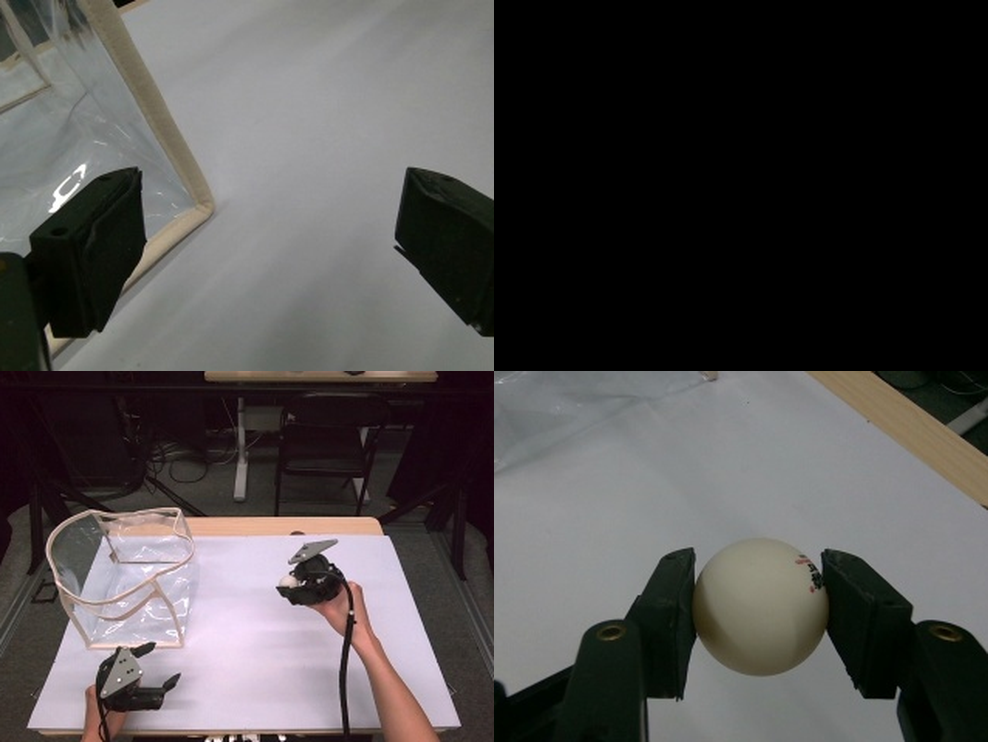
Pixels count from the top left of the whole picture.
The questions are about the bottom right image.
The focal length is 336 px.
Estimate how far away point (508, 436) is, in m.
0.277
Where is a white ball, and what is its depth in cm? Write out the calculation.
Pixel: (760, 605)
Edges: (707, 650), (813, 564)
Size in the image = √((813 − 707)² + (650 − 564)²) = 136 px
True size ≈ 3.8 cm
Distance from the camera = focal length × true size / size in the image = 336 × 3.8 / 136 = 9.4 cm
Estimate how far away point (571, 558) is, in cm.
23.4
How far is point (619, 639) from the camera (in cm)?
6.8
